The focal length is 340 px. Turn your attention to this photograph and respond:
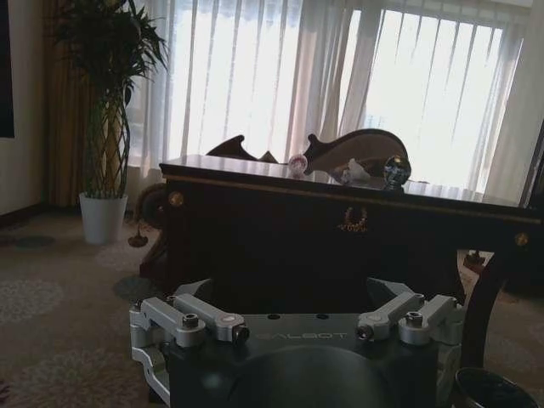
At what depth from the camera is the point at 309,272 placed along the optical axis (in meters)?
1.05

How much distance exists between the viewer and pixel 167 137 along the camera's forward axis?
3072 mm

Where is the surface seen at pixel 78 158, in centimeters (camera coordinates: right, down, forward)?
(-171.2, -42.9, 293.4)

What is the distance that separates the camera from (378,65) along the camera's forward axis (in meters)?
3.08

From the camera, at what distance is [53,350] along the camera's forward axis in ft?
4.22

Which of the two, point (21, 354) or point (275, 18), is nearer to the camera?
point (21, 354)

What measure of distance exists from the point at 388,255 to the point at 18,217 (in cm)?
285.2

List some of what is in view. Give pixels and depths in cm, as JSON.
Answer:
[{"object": "bottle", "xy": [297, 164], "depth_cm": 114.8}]

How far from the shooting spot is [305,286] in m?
1.07

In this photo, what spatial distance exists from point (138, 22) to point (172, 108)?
896 millimetres

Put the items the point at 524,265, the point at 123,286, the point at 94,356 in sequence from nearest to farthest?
1. the point at 94,356
2. the point at 123,286
3. the point at 524,265

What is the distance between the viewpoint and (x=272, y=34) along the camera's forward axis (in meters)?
2.95

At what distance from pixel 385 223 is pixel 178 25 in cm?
274.2

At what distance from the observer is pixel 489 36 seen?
3.07m

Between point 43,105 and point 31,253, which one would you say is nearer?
point 31,253

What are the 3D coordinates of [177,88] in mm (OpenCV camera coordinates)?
(-858, -1063, 2997)

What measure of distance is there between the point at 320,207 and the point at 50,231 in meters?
2.37

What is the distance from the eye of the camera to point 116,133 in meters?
2.60
